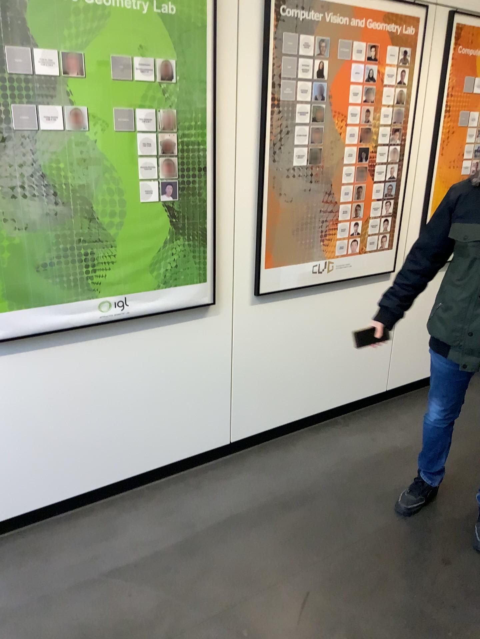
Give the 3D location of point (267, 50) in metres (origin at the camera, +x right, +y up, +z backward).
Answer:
(0.11, 1.05, -2.13)

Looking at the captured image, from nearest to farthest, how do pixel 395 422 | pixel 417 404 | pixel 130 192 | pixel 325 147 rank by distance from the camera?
pixel 130 192
pixel 325 147
pixel 395 422
pixel 417 404

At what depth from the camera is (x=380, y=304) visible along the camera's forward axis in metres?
2.18

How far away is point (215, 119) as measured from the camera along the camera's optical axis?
2.11 meters

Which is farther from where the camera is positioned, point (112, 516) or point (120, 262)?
point (112, 516)

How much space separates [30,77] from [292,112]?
1.07 meters

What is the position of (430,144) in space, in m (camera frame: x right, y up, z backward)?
(1.01, 0.88, -2.81)

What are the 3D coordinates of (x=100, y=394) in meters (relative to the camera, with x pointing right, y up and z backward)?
(-0.58, -0.34, -2.21)

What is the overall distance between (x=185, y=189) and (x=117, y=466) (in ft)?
4.07

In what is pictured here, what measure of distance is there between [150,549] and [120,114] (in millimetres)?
1656

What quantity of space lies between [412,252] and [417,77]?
1.06 meters

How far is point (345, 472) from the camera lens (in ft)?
8.52

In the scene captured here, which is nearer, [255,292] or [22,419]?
[22,419]

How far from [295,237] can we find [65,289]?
3.53ft

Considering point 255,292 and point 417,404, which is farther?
point 417,404

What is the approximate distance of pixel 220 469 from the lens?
2.59 metres

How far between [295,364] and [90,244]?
1.27m

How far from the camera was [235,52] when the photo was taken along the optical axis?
6.80ft

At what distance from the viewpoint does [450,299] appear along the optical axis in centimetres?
198

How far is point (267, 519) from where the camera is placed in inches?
89.7

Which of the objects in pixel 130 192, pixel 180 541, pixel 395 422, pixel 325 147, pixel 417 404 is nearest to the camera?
pixel 130 192

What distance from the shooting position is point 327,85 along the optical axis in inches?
91.9

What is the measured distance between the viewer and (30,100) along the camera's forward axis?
172cm
